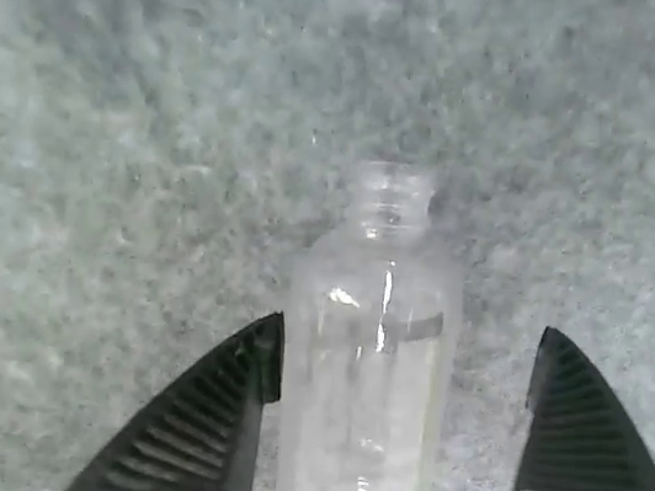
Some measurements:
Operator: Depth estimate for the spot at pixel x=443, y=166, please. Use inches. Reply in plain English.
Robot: The spot at pixel x=443, y=166 lies at roughly 5.8 inches from the camera.
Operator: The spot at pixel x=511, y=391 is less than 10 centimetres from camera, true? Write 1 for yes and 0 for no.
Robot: 0
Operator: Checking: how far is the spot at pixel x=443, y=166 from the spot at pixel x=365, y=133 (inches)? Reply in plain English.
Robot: The Euclidean distance from the spot at pixel x=443, y=166 to the spot at pixel x=365, y=133 measures 0.9 inches.
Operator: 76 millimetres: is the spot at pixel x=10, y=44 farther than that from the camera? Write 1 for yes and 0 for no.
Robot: 1
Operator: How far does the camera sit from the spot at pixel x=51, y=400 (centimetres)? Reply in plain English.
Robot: The depth of the spot at pixel x=51, y=400 is 16.7 centimetres.
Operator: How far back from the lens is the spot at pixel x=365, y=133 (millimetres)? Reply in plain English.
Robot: The z-distance from the camera to the spot at pixel x=365, y=133 is 143 millimetres.
